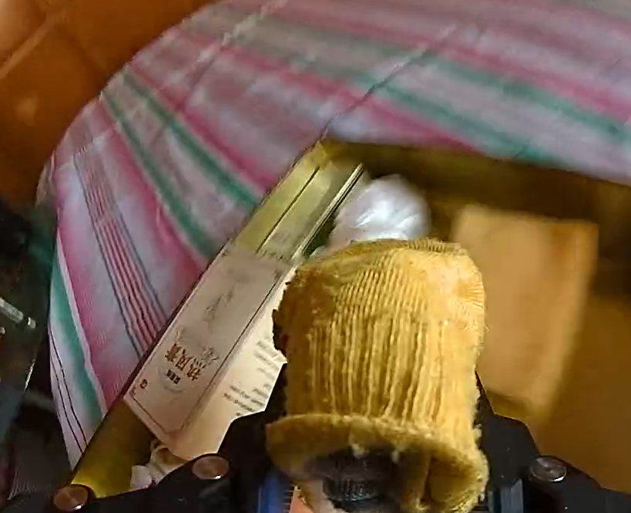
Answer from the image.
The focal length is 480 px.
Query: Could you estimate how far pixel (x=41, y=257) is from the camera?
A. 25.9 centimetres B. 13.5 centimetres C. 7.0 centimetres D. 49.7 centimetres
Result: D.
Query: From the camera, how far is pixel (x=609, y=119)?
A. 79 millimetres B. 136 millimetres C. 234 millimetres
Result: C.
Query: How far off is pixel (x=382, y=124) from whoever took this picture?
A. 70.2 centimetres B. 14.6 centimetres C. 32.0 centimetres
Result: C.
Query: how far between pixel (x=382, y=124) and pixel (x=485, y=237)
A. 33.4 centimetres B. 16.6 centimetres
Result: B.
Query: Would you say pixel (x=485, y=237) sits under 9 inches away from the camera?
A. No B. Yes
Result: B.
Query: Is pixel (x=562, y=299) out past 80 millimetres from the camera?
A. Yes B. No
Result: A.
